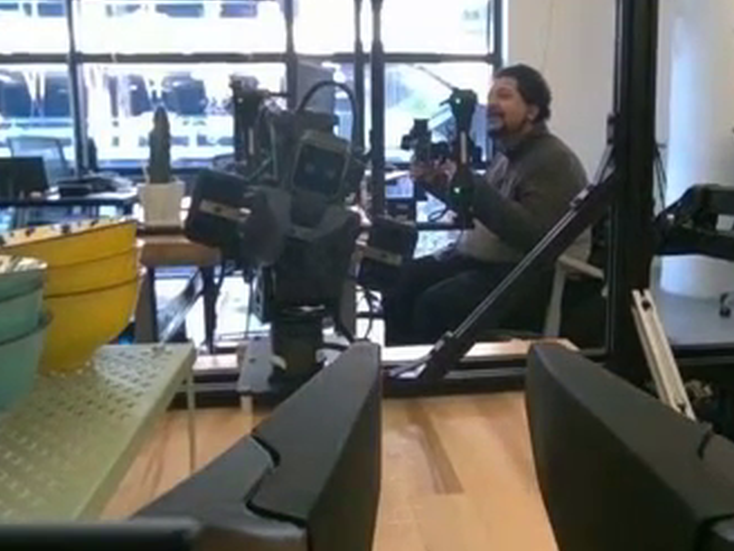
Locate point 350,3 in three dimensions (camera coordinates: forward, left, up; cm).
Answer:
(384.5, 8.9, 146.0)

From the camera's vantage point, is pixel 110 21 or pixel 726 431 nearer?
pixel 726 431

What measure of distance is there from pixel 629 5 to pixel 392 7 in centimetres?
340.9

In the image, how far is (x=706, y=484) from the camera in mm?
64

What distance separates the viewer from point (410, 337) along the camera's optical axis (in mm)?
2448

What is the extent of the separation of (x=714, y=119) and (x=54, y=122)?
11.904 feet

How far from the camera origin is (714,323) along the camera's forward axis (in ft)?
12.306

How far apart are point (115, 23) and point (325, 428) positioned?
4.347 metres

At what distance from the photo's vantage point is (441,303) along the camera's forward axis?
2.362 m

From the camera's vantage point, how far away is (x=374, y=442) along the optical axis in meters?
0.095

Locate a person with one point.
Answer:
(511,200)

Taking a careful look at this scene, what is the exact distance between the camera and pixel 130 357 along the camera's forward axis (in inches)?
18.99

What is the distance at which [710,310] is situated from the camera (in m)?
3.902

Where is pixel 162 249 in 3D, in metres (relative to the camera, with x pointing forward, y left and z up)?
(1.942, 0.542, 0.070)

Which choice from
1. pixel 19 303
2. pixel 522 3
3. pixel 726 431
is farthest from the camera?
pixel 522 3

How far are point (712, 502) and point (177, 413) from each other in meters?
0.739

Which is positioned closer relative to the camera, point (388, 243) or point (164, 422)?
point (388, 243)

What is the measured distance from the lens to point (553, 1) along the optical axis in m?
3.798
